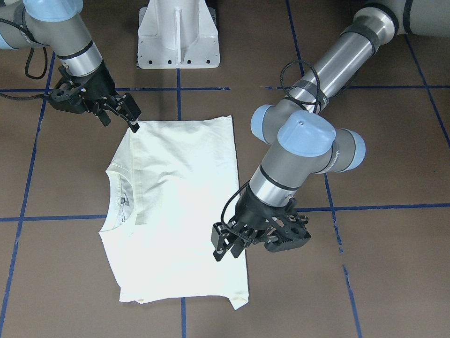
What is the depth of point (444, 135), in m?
0.973
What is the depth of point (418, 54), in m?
1.115
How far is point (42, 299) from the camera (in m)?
0.733
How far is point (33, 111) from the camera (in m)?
0.942
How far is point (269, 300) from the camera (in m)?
0.753
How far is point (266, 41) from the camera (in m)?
1.103
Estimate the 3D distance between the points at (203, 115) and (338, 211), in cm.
46.1
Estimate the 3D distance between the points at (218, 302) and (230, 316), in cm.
4.0
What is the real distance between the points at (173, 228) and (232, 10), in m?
0.812
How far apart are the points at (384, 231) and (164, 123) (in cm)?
66.0
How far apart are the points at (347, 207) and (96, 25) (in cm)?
97.2
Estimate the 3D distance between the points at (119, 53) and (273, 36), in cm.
52.6
